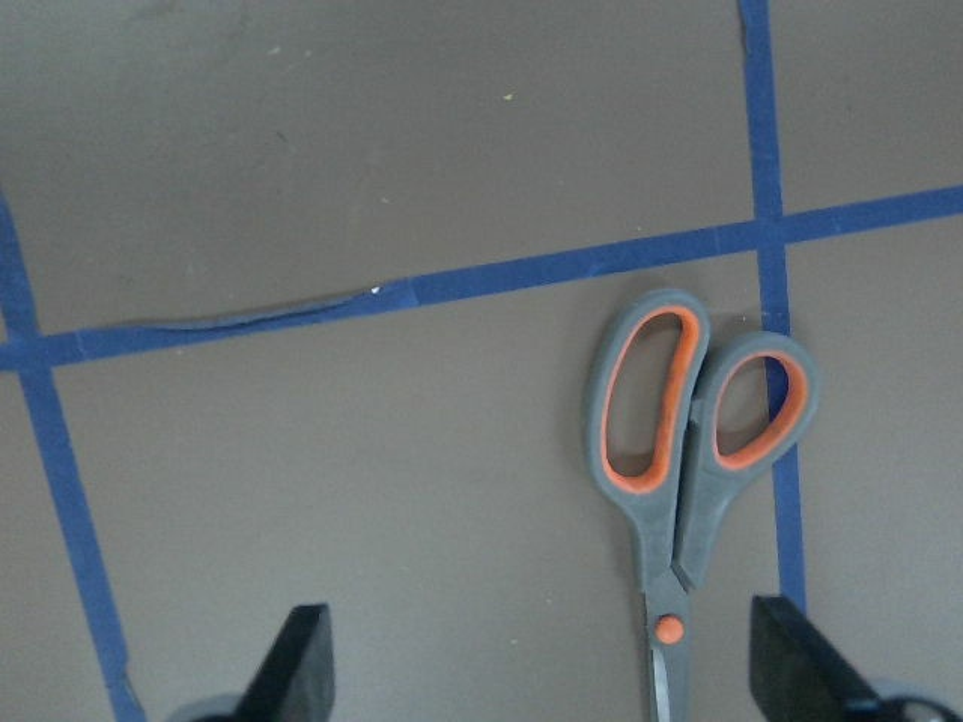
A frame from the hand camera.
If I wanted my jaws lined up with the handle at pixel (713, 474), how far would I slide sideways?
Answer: right: 6.5 centimetres
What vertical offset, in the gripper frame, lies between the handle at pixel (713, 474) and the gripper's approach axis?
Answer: up: 1.2 centimetres
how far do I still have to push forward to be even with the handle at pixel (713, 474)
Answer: 7.8 centimetres
